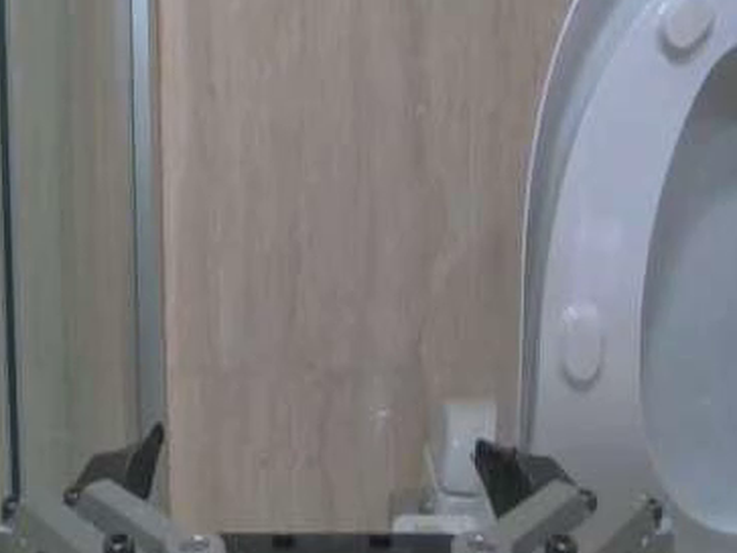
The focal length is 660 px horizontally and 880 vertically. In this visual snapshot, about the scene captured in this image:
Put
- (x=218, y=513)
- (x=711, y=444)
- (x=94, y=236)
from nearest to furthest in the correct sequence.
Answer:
(x=711, y=444) < (x=94, y=236) < (x=218, y=513)

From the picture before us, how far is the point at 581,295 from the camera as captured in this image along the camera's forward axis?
0.574m

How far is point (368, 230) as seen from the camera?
2.917 ft

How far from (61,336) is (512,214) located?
1.856 feet

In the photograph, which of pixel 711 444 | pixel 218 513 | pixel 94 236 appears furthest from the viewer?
pixel 218 513

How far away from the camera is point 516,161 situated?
897 mm

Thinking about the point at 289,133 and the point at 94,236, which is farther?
the point at 289,133

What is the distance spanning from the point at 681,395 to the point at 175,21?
68.7 centimetres

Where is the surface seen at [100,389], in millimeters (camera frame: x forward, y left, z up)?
(760, 325, -102)

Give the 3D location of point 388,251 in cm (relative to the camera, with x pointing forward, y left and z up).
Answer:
(89.1, -2.2, 2.5)

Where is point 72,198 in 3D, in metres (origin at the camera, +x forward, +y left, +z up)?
(0.666, 0.317, 0.062)

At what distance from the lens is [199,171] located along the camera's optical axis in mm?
870

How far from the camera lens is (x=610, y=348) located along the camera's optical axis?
0.574m

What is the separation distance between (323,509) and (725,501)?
0.468 meters

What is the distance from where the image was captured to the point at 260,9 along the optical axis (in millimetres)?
878

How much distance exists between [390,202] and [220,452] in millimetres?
340

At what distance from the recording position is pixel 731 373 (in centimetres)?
65.6

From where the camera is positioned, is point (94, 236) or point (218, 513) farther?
point (218, 513)

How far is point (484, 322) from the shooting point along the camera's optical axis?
0.905m

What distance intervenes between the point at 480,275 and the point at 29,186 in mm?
576

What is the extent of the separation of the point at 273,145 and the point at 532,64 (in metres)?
0.358

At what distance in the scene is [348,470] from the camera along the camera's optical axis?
0.884 metres
